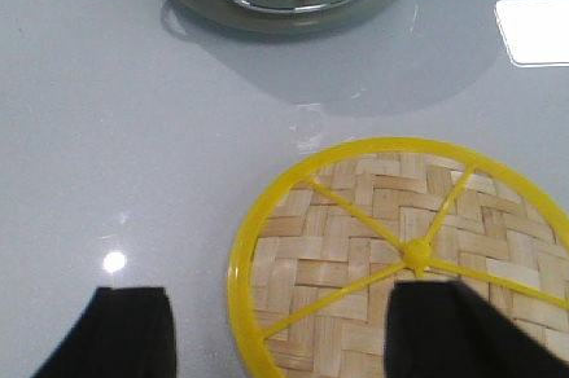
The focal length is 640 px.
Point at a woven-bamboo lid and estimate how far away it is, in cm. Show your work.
Pixel: (373, 212)
Edge pixels: (250, 374), (561, 212)
Span in the image = sqrt((561 - 250)^2 + (374 - 212)^2) = 351 px
Real span: about 21.8 cm
Distance from the camera = focal length * real span / span in the image = 640 * 21.8 / 351 = 39.7 cm
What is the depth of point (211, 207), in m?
0.440
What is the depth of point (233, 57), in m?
0.532
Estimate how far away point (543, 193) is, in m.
0.414
